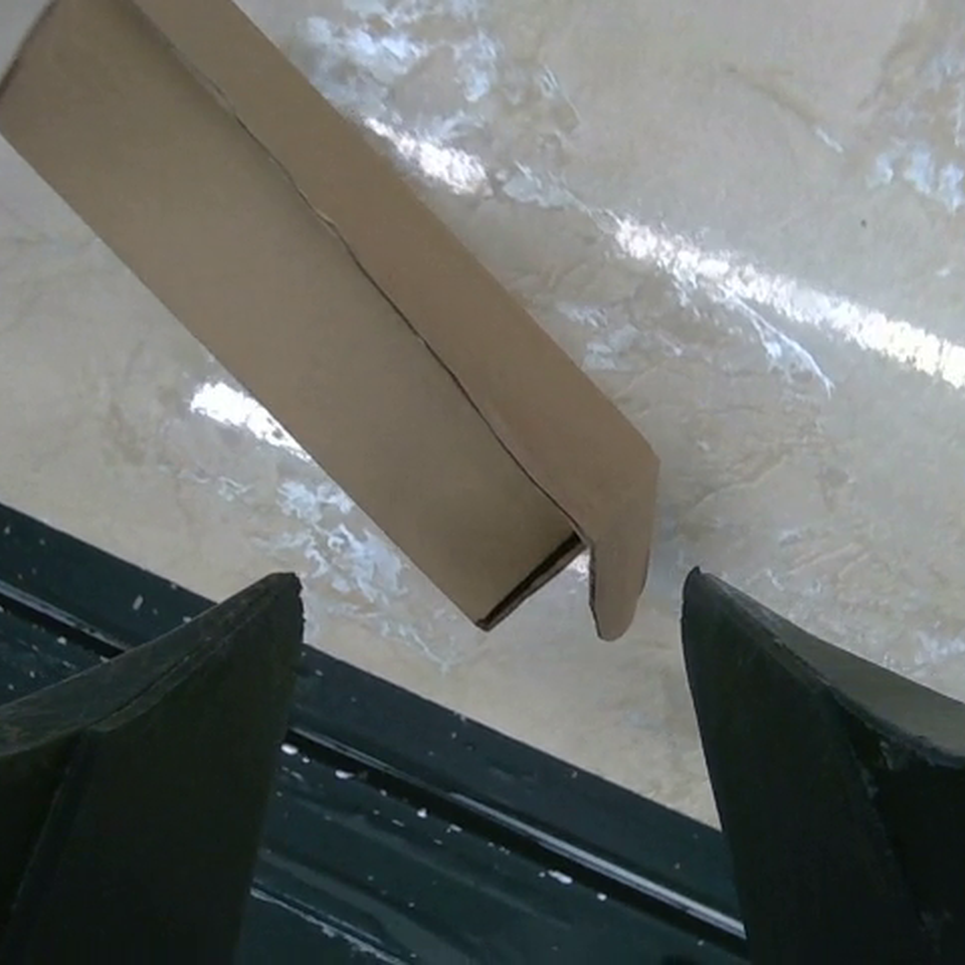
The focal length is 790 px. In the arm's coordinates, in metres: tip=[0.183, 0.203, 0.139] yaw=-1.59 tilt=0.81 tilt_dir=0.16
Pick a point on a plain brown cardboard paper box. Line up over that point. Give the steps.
Plain brown cardboard paper box: pixel (179, 131)
Where the gripper would land: (521, 558)
Gap right in the image: about -0.079 m
Gap up in the image: about 0.100 m
Image right, in the arm's axes = (cos(yaw), sin(yaw)) = (cos(-1.59), sin(-1.59)) = (-0.019, -1.000)
Image up, in the arm's axes = (-sin(yaw), cos(yaw)) = (1.000, -0.019)
Move = gap right * image right + gap up * image up = -0.079 * (-0.019, -1.000) + 0.100 * (1.000, -0.019) = (0.102, 0.077) m
Goal = tip + move = (0.183, 0.203) + (0.102, 0.077) = (0.285, 0.280) m
Distance to move = sqrt(0.102^2 + 0.077^2) = 0.128 m
Lined up to begin with (within 0.02 m)? 0.128 >= 0.02, so no
